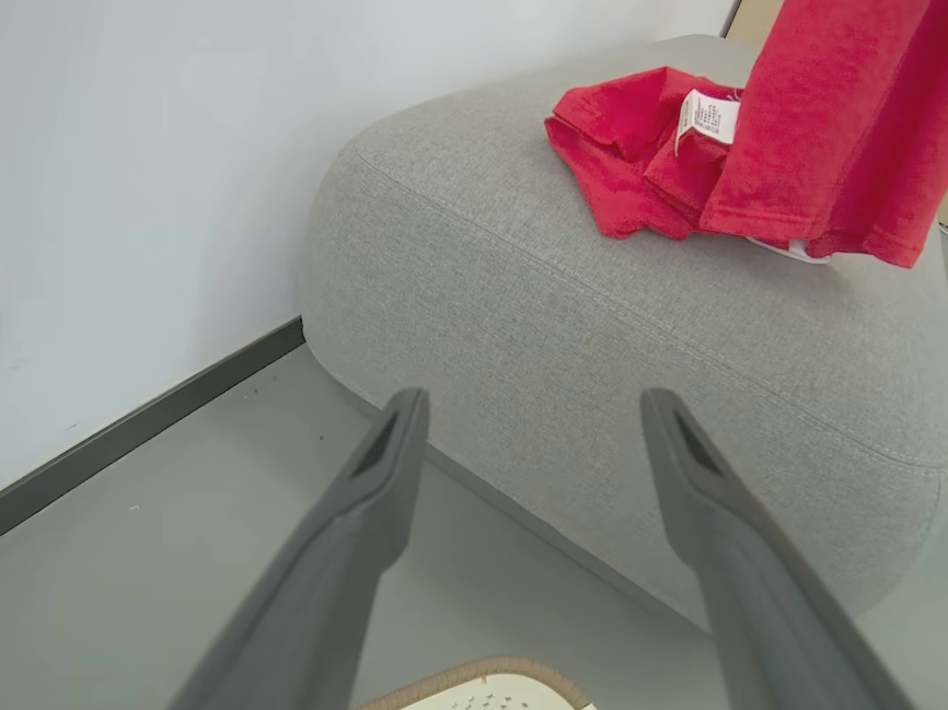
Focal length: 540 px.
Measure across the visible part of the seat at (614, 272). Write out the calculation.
Real span ≈ 49.3 cm
Endpoints: (408, 110), (940, 529)
Apparent span = √((940 - 408)² + (529 - 110)²) = 677 px
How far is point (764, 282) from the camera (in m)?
0.364
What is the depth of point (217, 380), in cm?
57.7
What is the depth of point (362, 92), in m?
0.541
